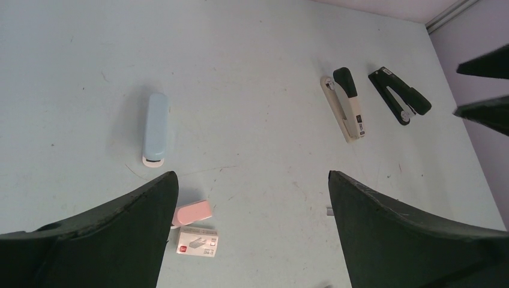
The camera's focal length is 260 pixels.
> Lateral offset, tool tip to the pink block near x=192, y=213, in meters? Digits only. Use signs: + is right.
-0.08
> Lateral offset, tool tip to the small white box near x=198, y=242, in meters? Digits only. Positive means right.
-0.08
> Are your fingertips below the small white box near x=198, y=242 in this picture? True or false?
False.
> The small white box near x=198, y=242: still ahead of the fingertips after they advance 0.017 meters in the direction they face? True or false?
True.
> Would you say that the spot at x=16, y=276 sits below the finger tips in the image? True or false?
True.
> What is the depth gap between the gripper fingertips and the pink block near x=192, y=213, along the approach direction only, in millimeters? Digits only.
64
